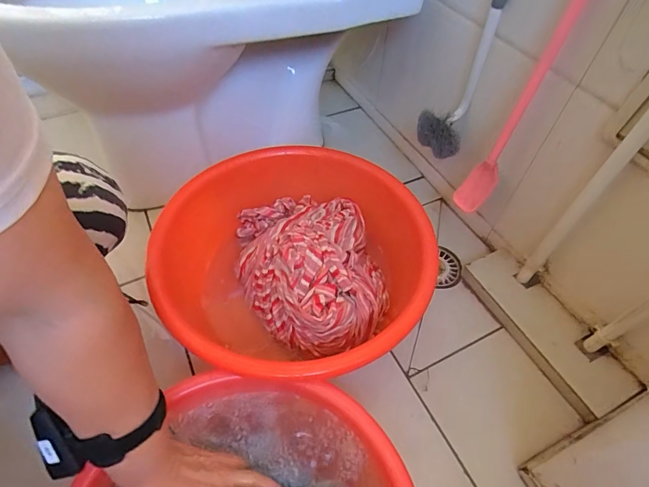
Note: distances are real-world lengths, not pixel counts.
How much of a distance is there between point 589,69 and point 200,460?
67.1cm

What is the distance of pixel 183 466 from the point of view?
1.290ft

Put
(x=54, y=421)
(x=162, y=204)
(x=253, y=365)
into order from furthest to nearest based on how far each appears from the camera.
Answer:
(x=162, y=204), (x=253, y=365), (x=54, y=421)

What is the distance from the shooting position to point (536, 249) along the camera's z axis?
0.641m

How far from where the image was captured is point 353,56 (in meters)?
0.995

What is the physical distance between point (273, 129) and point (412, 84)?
0.360 meters

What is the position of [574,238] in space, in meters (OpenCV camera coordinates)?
(0.388, -0.007, 0.578)

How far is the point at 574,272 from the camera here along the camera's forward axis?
1.956ft

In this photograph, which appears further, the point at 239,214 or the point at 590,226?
the point at 239,214

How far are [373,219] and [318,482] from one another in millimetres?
438

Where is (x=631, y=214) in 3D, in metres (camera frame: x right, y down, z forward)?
(0.411, -0.039, 0.497)

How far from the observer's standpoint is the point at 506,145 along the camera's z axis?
0.656m

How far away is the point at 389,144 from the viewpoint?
3.130ft

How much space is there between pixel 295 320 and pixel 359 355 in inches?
5.12

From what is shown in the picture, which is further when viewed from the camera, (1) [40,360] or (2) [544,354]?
(2) [544,354]

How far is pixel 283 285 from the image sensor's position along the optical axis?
22.88 inches

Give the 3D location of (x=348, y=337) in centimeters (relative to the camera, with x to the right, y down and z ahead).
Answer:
(3.7, 14.3, 57.2)

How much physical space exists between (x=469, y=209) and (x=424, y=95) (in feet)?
1.203

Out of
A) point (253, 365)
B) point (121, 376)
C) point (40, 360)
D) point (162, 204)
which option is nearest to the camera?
point (40, 360)

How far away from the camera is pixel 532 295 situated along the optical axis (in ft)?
2.186

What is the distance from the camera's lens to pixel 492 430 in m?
0.598

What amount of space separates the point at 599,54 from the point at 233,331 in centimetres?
66.9

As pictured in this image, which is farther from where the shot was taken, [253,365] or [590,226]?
[590,226]
